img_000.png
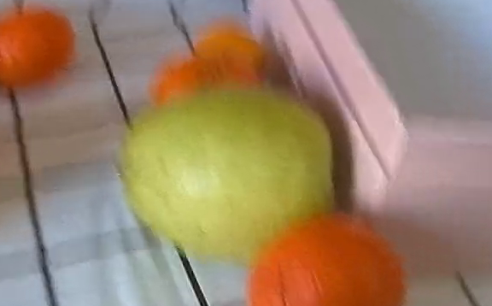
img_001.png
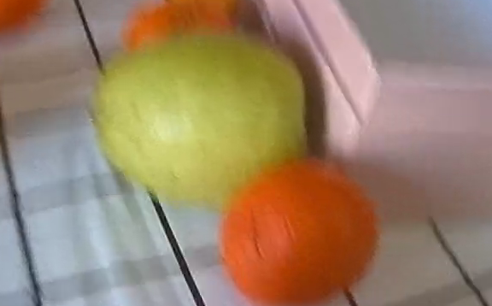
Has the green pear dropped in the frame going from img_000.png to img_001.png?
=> No
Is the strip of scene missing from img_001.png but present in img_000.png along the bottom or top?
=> Top
